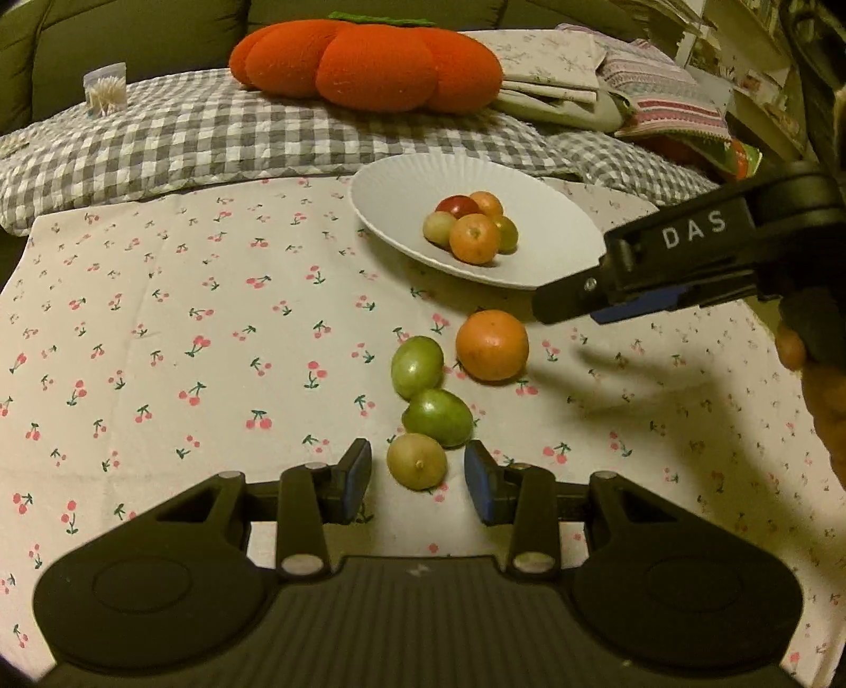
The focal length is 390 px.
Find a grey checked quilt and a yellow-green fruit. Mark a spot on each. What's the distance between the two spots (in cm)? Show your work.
Grey checked quilt: pixel (238, 133), depth ~ 32.3 cm
Yellow-green fruit: pixel (416, 461), depth ~ 16.2 cm
Difference in the image plane ~ 32.5 cm
Depth difference = 32.3 - 16.2 = 16.1 cm
Straight-line distance = sqrt(difference in the image plane**2 + depth difference**2) = sqrt(32.5**2 + 16.1**2) = 36.3 cm
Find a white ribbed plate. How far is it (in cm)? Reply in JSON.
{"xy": [561, 249], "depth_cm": 30.4}
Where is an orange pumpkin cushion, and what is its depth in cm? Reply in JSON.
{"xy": [370, 64], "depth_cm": 31.1}
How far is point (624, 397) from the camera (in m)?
0.23
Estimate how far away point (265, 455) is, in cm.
17.4
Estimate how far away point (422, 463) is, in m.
0.16
